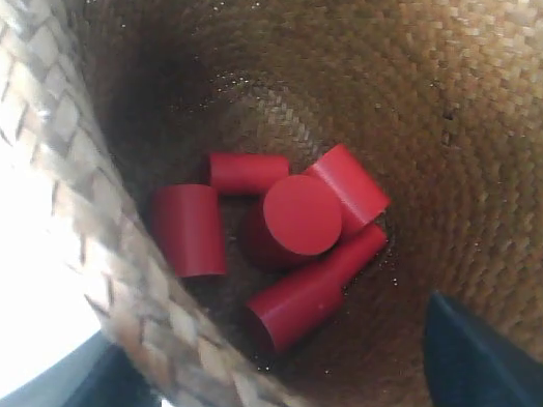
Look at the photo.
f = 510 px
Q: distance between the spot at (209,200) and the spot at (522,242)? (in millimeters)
168
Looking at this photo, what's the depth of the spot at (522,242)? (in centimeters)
25.1
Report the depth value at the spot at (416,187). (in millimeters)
329
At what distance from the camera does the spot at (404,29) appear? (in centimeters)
29.0
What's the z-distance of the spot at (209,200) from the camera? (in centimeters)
29.7
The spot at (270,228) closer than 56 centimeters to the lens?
Yes.
